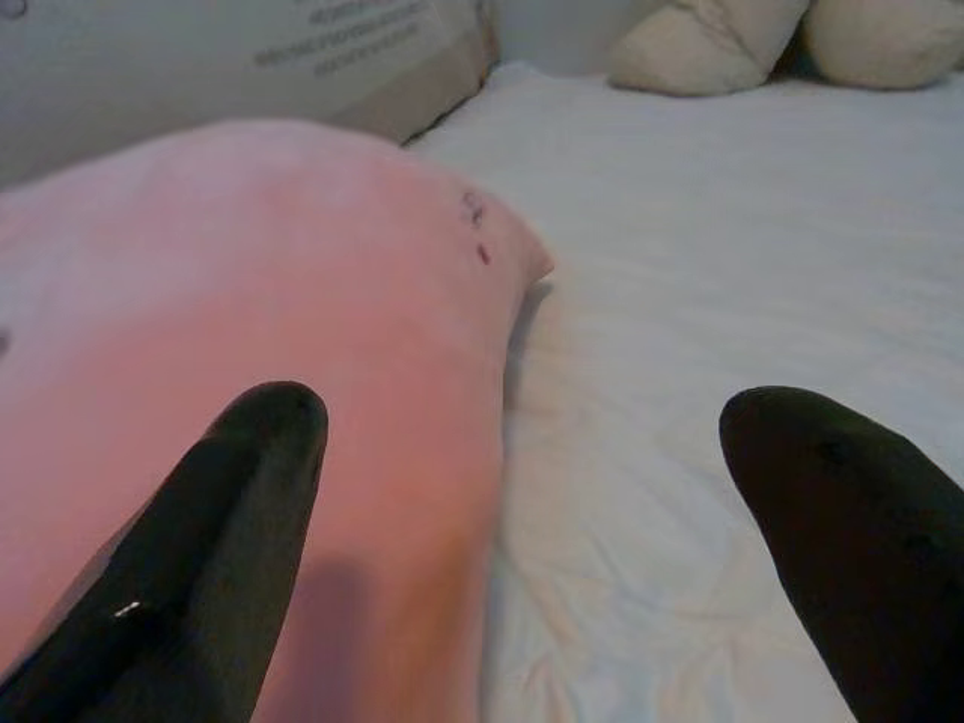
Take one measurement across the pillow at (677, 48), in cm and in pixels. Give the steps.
Real span ≈ 23.9 cm
Edges: (615, 48), (784, 48)
Span in the image = 784 − 615 = 169 px
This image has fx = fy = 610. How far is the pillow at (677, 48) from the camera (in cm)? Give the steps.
Depth = focal length × real span ÷ span in the image = 610 × 23.9 ÷ 169 = 86.3 cm
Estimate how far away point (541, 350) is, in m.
0.384
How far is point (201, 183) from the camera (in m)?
0.244
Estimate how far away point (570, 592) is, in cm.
24.2
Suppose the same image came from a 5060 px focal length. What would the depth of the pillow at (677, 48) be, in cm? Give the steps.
Depth = focal length × real span ÷ span in the image = 5060 × 23.9 ÷ 169 = 715.6 cm
